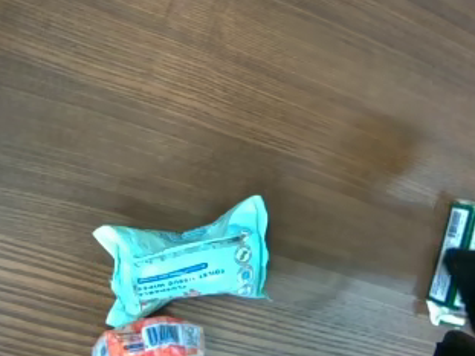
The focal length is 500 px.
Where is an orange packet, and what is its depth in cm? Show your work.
Location: (151, 350)
Opposite edges: (93, 349), (202, 349)
Span in the image = 202 - 93 = 109 px
True span ~ 7.3 cm
Distance = focal length * true span / span in the image = 500 * 7.3 / 109 = 33.5 cm
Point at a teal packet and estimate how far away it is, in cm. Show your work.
Location: (206, 260)
Opposite edges: (113, 275), (265, 245)
Span in the image = sqrt((265 - 113)**2 + (275 - 245)**2) = 155 px
True span ~ 10.6 cm
Distance = focal length * true span / span in the image = 500 * 10.6 / 155 = 34.2 cm
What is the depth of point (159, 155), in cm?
36.4
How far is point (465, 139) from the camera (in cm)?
44.0
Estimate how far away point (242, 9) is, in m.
0.369
